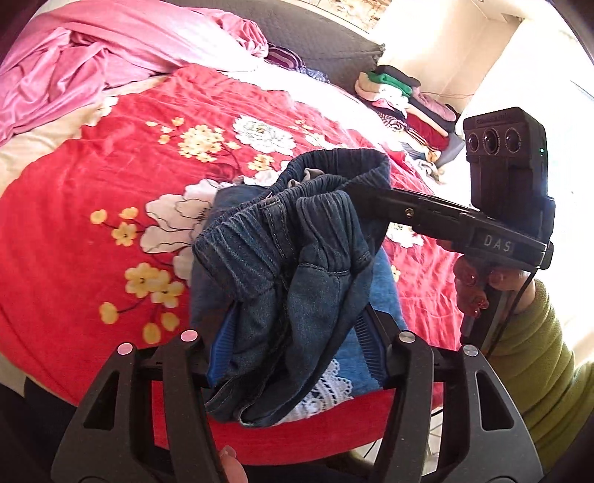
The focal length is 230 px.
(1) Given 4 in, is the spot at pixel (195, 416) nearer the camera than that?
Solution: yes
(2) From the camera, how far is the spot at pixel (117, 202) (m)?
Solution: 0.167
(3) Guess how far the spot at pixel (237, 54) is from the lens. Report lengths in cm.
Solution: 66.7
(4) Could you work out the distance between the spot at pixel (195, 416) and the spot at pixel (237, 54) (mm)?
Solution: 1009
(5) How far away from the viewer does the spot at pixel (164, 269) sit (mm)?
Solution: 158
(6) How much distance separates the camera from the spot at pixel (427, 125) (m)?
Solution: 1.547
